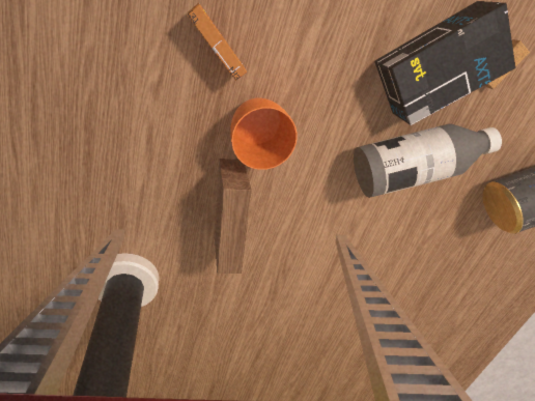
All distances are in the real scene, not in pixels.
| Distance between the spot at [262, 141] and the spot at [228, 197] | 4 in |
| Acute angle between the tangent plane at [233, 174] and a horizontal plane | 90° |
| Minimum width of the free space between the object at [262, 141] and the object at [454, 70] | 4 in |
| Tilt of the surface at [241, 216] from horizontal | 0° |
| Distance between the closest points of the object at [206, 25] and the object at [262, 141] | 1 in |
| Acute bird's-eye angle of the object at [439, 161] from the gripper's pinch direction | 13° |
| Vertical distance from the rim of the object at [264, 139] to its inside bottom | 2 in |
